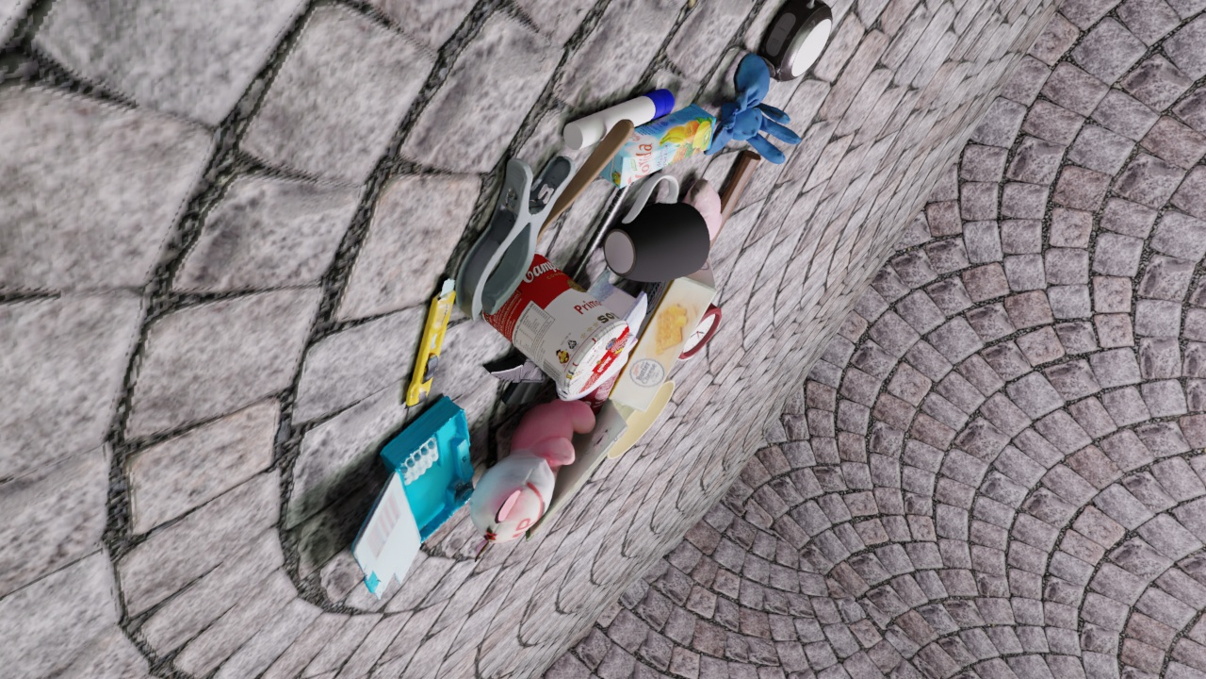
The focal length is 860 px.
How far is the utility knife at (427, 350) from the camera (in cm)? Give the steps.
Edges: (449, 278), (413, 406)
True span parallel to the image plane: about 12.0 cm
Span in the image = sqrt((449 - 413)^2 + (406 - 278)^2) = 133 px
Distance = focal length * true span / span in the image = 860 * 12.0 / 133 = 77.6 cm
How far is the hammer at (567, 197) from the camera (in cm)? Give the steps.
Edges: (621, 119), (511, 390)
True span parallel to the image plane: about 30.4 cm
Span in the image = sqrt((621 - 511)^2 + (390 - 119)^2) = 292 px
Distance = focal length * true span / span in the image = 860 * 30.4 / 292 = 89.5 cm
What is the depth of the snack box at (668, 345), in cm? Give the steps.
Edges: (707, 264), (620, 408)
True span parallel to the image plane: about 21.7 cm
Span in the image = sqrt((707 - 620)^2 + (408 - 264)^2) = 168 px
Distance = focal length * true span / span in the image = 860 * 21.7 / 168 = 111.1 cm
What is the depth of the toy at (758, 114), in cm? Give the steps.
Edges: (751, 52), (714, 153)
True span parallel to the image plane: about 11.9 cm
Span in the image = sqrt((751 - 714)^2 + (153 - 52)^2) = 108 px
Distance = focal length * true span / span in the image = 860 * 11.9 / 108 = 94.8 cm
